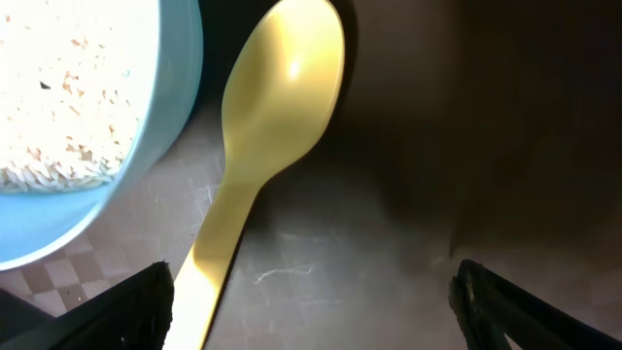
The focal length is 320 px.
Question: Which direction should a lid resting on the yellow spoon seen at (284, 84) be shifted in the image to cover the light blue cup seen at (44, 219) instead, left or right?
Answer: left

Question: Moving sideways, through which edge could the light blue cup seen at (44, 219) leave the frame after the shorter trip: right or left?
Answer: left

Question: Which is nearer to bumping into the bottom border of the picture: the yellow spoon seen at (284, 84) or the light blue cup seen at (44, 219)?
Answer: the light blue cup

